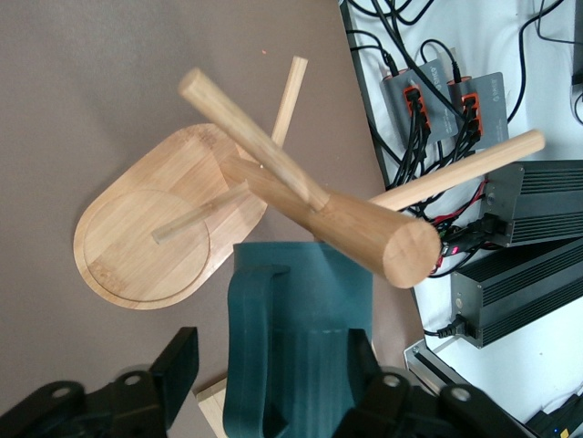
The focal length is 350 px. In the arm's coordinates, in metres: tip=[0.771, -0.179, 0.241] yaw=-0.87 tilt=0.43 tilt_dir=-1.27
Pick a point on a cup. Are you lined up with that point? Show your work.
Cup: at (304, 301)
Where the gripper would land: (272, 356)
Offset right in the image ~ 0.015 m
Offset up in the image ~ 0.027 m
Image right, in the arm's axes = (cos(yaw), sin(yaw)) = (cos(-0.87), sin(-0.87)) = (0.645, -0.764)
Image up, in the arm's axes = (-sin(yaw), cos(yaw)) = (0.764, 0.645)
Move = offset right * image right + offset up * image up = 0.015 * (0.645, -0.764) + 0.027 * (0.764, 0.645) = (0.030, 0.006) m
Goal = tip + move = (0.771, -0.179) + (0.030, 0.006) = (0.801, -0.173) m
Distance to move = sqrt(0.030**2 + 0.006**2) = 0.031 m
Lined up (within 0.02 m)? 0.031 >= 0.02, so no
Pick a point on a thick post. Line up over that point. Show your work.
Thick post: at (363, 228)
Where the gripper would land: (272, 356)
Offset right in the image ~ 0.028 m
Offset up in the image ~ 0.066 m
Image right, in the arm's axes = (cos(yaw), sin(yaw)) = (cos(-0.87), sin(-0.87)) = (0.645, -0.764)
Image up, in the arm's axes = (-sin(yaw), cos(yaw)) = (0.764, 0.645)
Move = offset right * image right + offset up * image up = 0.028 * (0.645, -0.764) + 0.066 * (0.764, 0.645) = (0.068, 0.021) m
Goal = tip + move = (0.771, -0.179) + (0.068, 0.021) = (0.839, -0.158) m
Distance to move = sqrt(0.068**2 + 0.021**2) = 0.071 m
Already lined up (within 0.02 m)? 0.071 >= 0.02, so no
